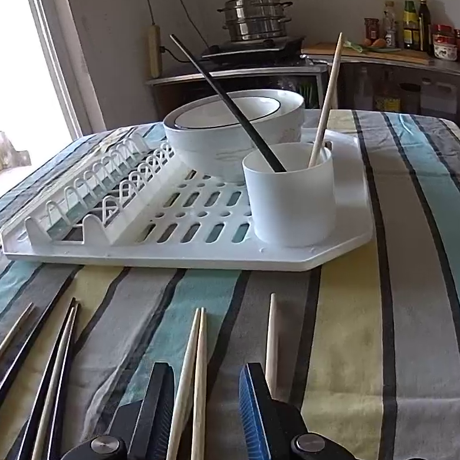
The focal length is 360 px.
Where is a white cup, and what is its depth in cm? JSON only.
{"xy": [292, 206], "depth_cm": 24.3}
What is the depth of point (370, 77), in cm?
118.0
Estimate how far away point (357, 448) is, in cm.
15.5
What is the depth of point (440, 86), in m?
1.037
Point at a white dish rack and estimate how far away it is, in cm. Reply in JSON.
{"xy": [135, 208], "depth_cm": 35.9}
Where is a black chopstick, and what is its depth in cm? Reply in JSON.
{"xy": [263, 147], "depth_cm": 27.0}
